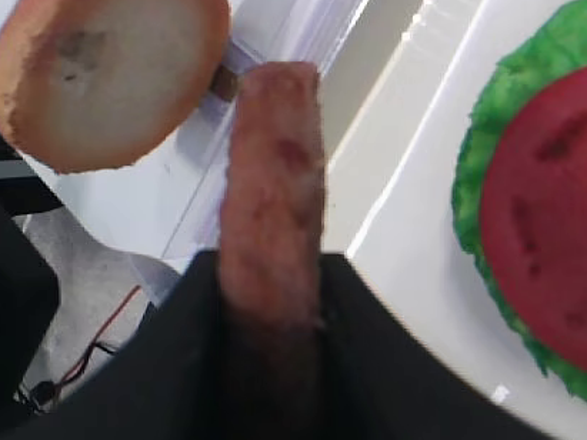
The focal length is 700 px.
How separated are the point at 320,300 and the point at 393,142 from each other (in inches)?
6.49

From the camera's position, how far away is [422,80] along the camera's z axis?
249 millimetres

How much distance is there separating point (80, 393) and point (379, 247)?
196 millimetres

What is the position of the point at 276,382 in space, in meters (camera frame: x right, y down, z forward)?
(-0.002, 0.022, 0.099)

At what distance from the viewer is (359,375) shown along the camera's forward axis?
0.082 metres

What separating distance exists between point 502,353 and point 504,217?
0.060 m

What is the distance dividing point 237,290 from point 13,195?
119.5cm

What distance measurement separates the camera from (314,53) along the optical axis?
26.4cm

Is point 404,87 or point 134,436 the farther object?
point 404,87

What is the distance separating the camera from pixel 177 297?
0.329 feet

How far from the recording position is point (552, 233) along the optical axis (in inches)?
7.78

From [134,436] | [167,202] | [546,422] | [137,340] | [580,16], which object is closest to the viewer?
[134,436]

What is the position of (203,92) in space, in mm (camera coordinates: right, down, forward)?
(-39, -55, 296)

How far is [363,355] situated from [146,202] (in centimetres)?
26.6

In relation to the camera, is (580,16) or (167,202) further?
(167,202)

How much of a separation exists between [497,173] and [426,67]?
60 millimetres

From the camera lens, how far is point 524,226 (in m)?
0.202

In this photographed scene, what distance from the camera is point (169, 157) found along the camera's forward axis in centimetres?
32.6

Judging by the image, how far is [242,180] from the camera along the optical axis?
0.342 ft

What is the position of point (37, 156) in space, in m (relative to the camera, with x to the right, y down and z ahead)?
(-0.092, -0.023, 0.247)

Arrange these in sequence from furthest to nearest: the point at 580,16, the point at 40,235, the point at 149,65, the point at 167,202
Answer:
the point at 40,235 > the point at 167,202 > the point at 149,65 > the point at 580,16

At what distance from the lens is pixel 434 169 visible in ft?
0.818

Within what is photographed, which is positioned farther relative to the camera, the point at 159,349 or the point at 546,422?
the point at 546,422
